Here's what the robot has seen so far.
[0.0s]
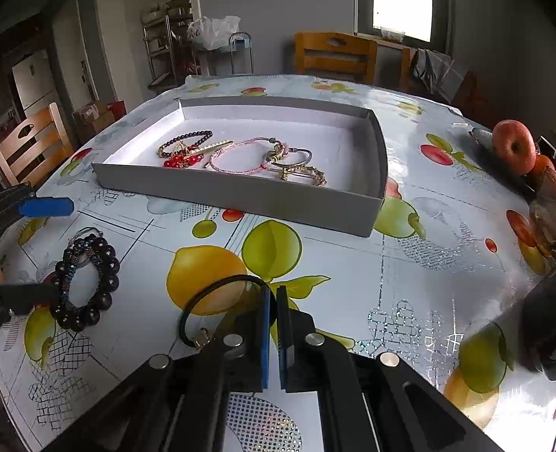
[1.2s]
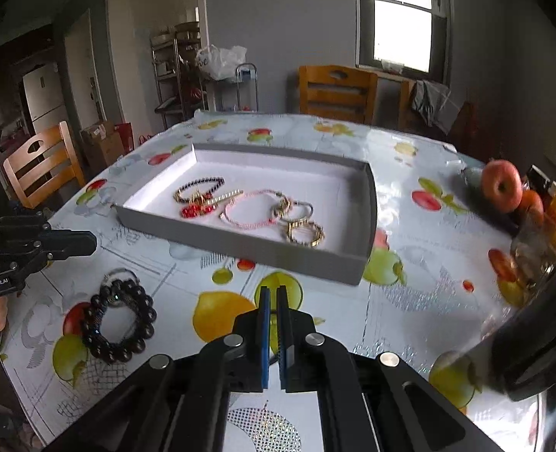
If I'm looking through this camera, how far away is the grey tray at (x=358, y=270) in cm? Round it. 19 cm.
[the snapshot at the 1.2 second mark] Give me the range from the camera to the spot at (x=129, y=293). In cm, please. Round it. 18 cm.
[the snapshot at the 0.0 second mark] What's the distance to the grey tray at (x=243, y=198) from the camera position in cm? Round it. 18 cm.
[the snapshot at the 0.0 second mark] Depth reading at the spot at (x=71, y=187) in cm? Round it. 25 cm.
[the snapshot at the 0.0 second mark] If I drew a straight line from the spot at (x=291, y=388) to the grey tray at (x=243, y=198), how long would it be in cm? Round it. 14 cm.
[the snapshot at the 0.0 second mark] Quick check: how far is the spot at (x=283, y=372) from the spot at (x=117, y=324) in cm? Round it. 12 cm.
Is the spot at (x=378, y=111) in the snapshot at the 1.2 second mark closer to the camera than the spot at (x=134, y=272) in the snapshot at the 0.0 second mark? No.
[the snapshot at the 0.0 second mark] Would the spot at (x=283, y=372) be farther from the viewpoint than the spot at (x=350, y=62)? No.
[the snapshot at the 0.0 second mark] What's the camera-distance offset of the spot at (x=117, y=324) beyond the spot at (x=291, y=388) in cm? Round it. 6 cm.
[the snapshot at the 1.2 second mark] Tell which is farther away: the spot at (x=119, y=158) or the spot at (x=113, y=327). The spot at (x=119, y=158).
